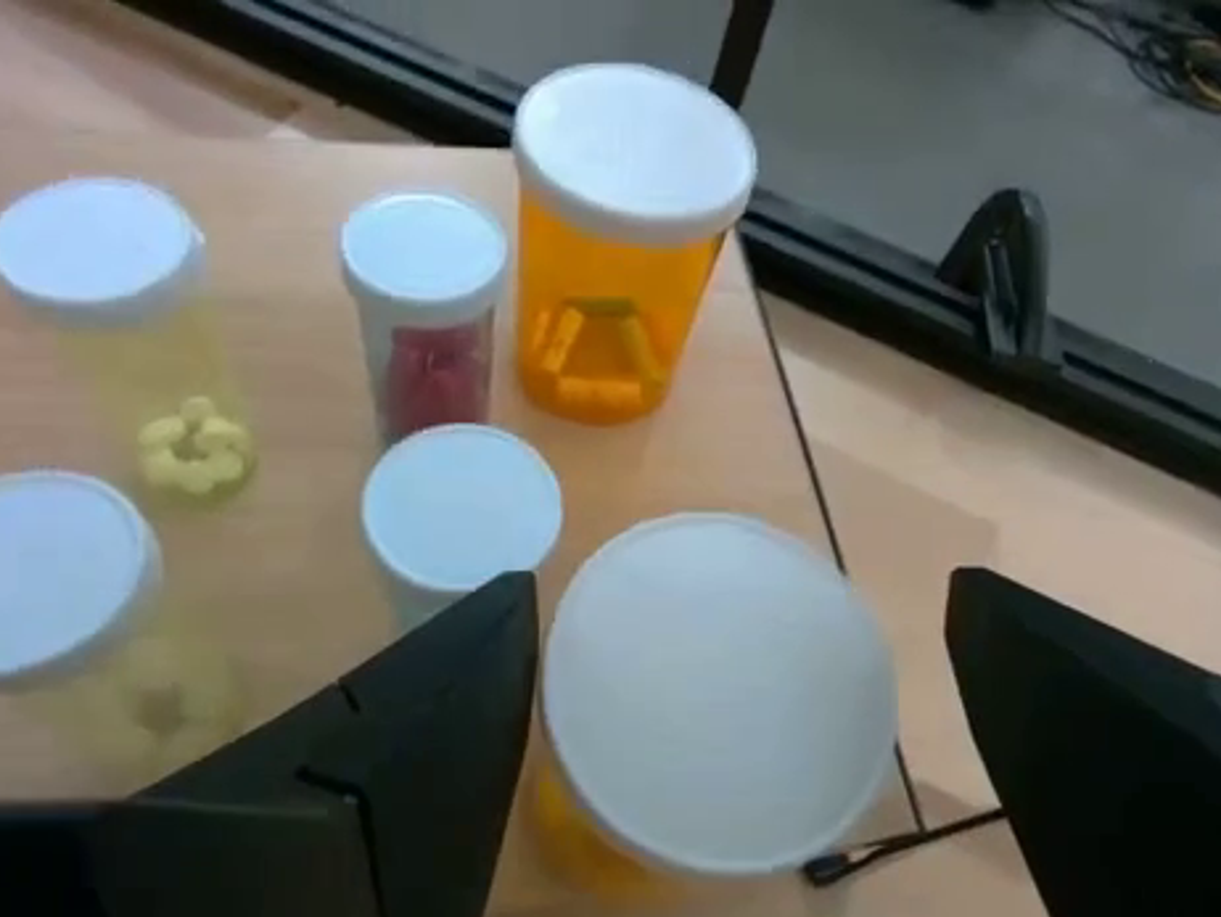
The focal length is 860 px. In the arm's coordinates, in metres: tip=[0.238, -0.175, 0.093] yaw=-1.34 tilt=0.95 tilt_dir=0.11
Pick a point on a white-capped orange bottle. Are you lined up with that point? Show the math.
White-capped orange bottle: pixel (701, 701)
Where the gripper would land if it went straight down: (762, 615)
Offset right in the picture ≈ -0.008 m
Offset up in the picture ≈ -0.012 m
Picture right, in the arm's axes = (cos(yaw), sin(yaw)) = (cos(-1.34), sin(-1.34)) = (0.229, -0.973)
Picture up, in the arm's axes = (-sin(yaw), cos(yaw)) = (0.973, 0.229)
Move = offset right × picture right + offset up × picture up = -0.008 × (0.229, -0.973) + (-0.012) × (0.973, 0.229) = (-0.014, 0.005) m
Goal = tip + move = (0.238, -0.175) + (-0.014, 0.005) = (0.224, -0.170) m
Distance to move = √((-0.014)² + 0.005²) = 0.015 m
Lined up (within 0.02 m)? 0.015 < 0.02, so yes
